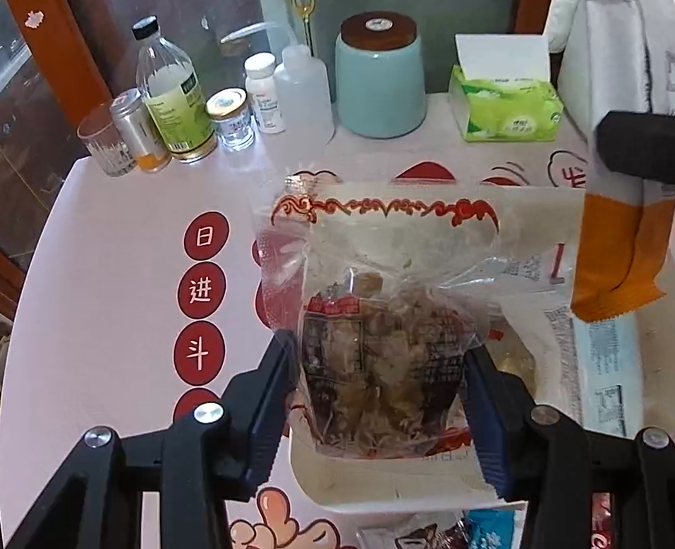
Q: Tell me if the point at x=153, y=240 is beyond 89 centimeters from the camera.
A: no
